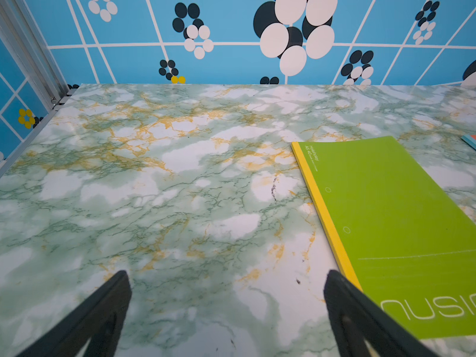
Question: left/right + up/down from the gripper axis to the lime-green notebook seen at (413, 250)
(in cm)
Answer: 18 centimetres right; 7 centimetres down.

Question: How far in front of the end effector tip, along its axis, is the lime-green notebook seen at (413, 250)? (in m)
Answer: Roughly 0.08 metres.

